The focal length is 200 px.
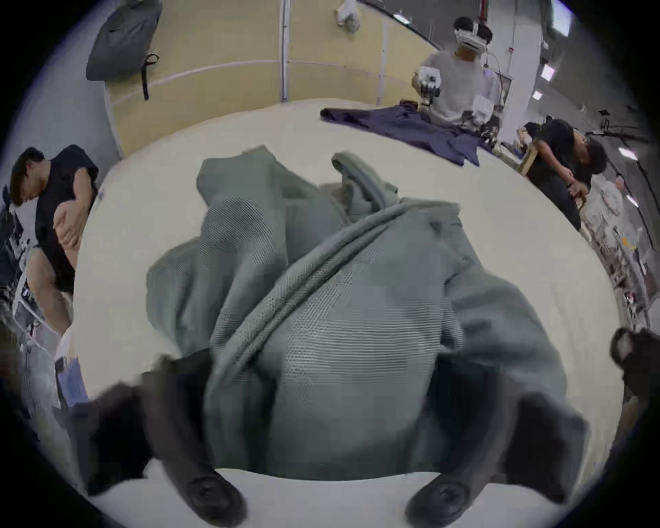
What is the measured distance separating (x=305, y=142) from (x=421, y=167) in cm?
23.7

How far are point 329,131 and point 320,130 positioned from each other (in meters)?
0.02

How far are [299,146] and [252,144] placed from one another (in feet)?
0.37

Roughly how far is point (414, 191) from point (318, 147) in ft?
0.67

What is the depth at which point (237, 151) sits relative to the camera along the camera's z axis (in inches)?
12.91

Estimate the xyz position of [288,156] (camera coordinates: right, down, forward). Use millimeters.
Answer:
(-73, -189, 304)

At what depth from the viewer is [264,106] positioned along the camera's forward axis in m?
0.89

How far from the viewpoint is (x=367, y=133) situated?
16.19 inches

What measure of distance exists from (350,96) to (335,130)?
52.51 inches

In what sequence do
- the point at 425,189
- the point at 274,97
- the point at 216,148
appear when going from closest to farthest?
the point at 425,189
the point at 216,148
the point at 274,97

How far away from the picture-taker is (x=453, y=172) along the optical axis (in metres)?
0.32

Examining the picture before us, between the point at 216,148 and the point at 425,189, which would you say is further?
the point at 216,148

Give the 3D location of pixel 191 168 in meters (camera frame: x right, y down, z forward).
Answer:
(-0.273, -0.189, 0.292)

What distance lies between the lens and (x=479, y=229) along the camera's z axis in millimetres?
216

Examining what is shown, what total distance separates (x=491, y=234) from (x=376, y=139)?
33.0 centimetres

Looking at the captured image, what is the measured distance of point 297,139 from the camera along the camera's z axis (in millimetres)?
364

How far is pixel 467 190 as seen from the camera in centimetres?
27.9

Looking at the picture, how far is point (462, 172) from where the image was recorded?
33.2 cm

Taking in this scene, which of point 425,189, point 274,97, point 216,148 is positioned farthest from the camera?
point 274,97

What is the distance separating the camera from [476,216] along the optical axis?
9.18 inches

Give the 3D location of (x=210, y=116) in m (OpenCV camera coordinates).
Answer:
(-0.647, -0.799, 0.722)

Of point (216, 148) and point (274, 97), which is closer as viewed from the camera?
point (216, 148)
